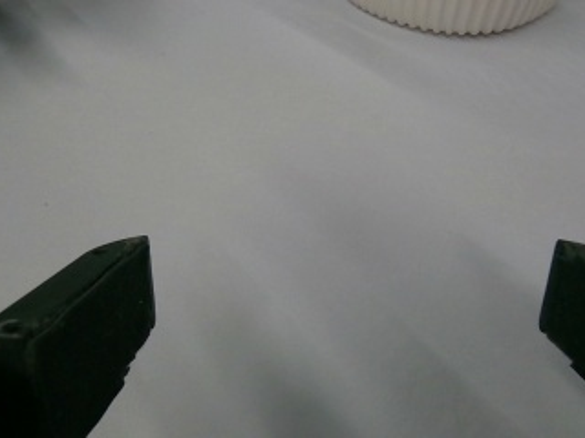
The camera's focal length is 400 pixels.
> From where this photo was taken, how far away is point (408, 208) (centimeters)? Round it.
16 cm
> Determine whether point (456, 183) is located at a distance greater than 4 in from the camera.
yep
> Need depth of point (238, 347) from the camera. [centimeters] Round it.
13 cm
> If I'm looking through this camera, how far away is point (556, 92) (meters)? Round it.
0.19 m
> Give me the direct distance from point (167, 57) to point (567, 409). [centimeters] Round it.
26 cm
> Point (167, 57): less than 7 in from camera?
nope
